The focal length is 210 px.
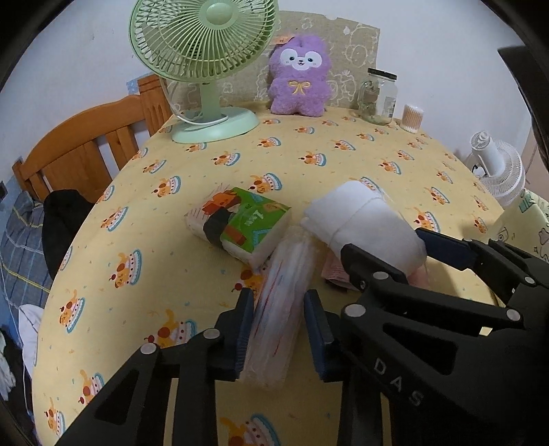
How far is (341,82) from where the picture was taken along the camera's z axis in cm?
43.4

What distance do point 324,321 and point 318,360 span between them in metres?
0.018

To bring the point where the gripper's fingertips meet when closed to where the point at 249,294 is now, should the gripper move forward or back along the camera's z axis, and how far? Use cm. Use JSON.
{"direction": "back", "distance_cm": 2.3}

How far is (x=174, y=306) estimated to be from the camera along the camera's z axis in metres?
0.133

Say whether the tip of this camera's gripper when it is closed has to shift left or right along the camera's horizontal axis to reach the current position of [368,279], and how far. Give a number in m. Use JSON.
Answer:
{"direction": "right", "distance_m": 0.045}

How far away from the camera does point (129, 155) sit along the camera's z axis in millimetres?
500

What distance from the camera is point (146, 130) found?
0.470 meters

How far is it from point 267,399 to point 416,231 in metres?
0.154

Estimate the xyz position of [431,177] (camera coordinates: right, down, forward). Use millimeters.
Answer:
(247, -99, 260)

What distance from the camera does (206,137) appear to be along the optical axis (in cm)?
31.4

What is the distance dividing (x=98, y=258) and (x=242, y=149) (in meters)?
0.239

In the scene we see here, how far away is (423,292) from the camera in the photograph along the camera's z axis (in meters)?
0.063

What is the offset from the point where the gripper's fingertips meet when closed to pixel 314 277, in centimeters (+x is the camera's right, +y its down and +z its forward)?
(2.7, -0.7, 2.0)

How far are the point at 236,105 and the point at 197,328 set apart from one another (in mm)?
524

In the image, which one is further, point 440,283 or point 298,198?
point 298,198

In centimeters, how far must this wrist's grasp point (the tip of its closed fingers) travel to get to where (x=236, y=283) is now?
3.3

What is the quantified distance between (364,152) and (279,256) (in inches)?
10.13

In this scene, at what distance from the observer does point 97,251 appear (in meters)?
0.161

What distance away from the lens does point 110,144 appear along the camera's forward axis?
1.496 ft

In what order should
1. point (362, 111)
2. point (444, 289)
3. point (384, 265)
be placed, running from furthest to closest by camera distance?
point (362, 111) > point (444, 289) > point (384, 265)

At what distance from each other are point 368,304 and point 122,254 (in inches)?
7.94

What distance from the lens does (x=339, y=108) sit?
0.476 metres

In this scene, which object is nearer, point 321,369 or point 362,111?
point 321,369

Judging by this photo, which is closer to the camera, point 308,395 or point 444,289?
point 308,395

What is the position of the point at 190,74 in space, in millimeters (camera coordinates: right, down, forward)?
(-117, -225, 203)

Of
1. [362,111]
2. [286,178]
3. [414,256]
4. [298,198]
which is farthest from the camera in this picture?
[362,111]

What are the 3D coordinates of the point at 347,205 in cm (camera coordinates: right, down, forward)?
(5.1, -2.5, 14.4)
